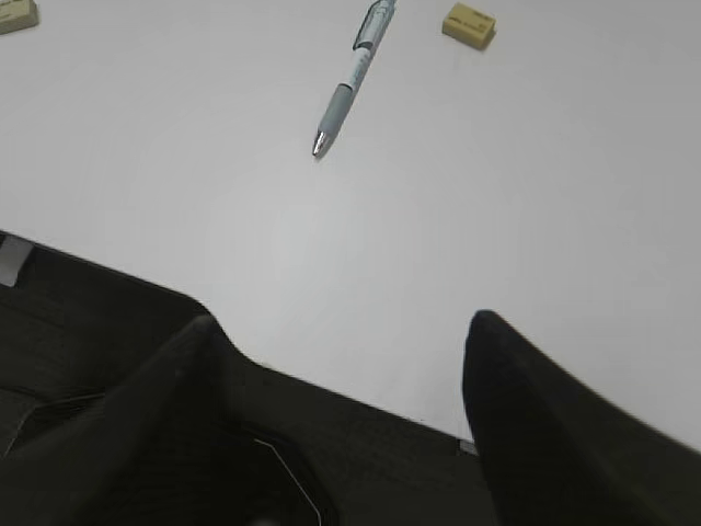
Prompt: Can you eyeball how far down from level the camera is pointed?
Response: 72 degrees

